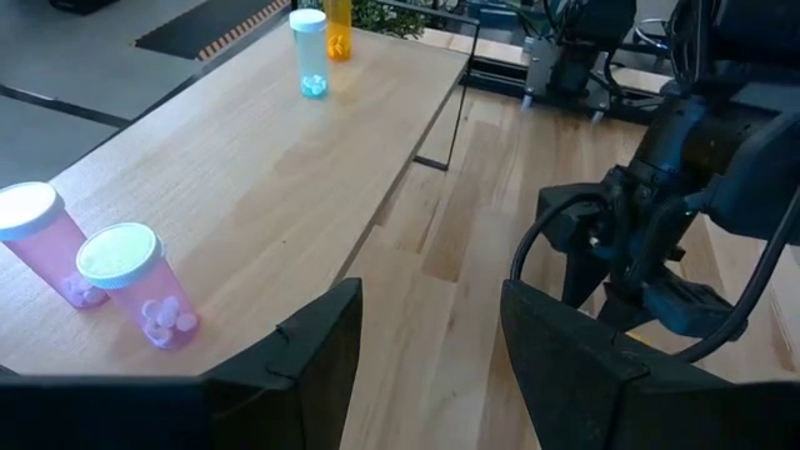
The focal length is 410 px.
Q: If a fog effect that thickens with distance were added to this image, which of the white cap @ [31, 201] or the orange bottle @ [340, 50] would stay more clearly visible?
A: the white cap
Q: If the photo is revealed on screen with a downward wipe, which of the orange bottle @ [340, 50] or the white cap @ [31, 201] shows up first?
A: the orange bottle
Q: A cursor meant for the orange bottle @ [340, 50] was placed on the pink bottle @ [43, 236] by mistake. Which direction, as seen in this photo, corrects it: left or right?
A: right
Q: Turn the image a quarter turn counterclockwise. Which of the pink bottle @ [43, 236] or the orange bottle @ [340, 50] would then be further left?
A: the orange bottle
Q: With zero at the image's left edge, would a horizontal ruler reading at the white cap @ [31, 201] exceed one at the orange bottle @ [340, 50]?
A: no
